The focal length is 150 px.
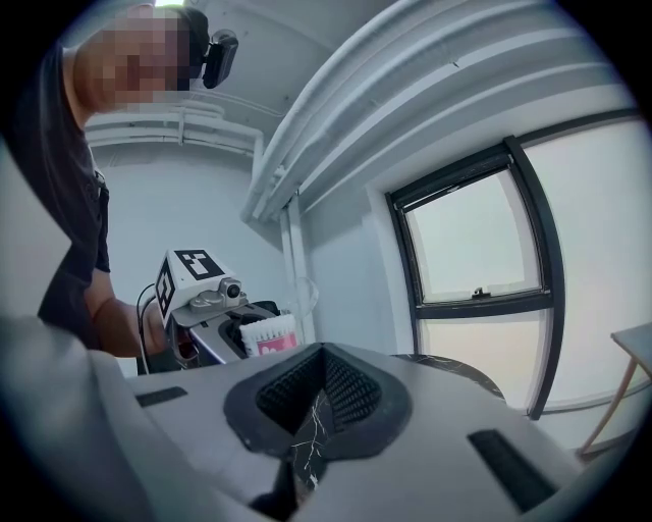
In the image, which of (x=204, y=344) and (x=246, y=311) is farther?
(x=246, y=311)

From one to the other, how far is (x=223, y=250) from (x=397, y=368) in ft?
5.023

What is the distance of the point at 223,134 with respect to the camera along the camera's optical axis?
1.052 metres

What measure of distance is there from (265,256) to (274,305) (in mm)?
529

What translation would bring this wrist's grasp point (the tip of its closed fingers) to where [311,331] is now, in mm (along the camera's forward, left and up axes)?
(1030, 110, -468)

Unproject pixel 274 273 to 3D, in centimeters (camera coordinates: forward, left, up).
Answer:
(150.2, 51.9, -9.3)

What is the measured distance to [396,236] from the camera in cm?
100.2

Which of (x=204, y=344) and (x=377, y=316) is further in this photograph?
(x=377, y=316)

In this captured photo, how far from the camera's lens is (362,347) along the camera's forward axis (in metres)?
0.972

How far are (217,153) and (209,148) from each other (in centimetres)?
12.3

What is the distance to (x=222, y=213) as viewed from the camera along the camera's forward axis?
4.219 feet

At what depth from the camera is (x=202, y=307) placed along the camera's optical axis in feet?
0.444

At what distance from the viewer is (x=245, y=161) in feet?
4.909

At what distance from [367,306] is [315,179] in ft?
3.256

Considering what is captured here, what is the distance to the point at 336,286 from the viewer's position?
115.7cm

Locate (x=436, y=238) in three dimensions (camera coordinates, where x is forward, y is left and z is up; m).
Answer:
(0.871, -0.713, 0.172)

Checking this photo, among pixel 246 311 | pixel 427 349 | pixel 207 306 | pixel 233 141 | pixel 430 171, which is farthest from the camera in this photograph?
pixel 233 141

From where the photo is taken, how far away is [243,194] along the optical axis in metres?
1.451

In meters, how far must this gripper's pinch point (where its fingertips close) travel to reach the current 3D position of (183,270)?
0.153

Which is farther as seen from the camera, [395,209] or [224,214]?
[224,214]

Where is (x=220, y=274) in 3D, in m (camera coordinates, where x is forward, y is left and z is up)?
(0.171, 0.132, -0.013)

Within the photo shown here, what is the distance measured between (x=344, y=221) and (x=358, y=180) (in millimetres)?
290

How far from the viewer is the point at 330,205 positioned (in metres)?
1.168

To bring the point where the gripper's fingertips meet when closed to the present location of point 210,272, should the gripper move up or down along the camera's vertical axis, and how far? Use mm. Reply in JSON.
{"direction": "up", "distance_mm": 43}

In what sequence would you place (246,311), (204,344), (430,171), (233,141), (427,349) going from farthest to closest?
(233,141) → (427,349) → (430,171) → (246,311) → (204,344)

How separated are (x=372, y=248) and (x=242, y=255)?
1.150 m

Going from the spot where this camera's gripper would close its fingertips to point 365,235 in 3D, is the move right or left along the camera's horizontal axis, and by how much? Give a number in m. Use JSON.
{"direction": "right", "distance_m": 0.245}
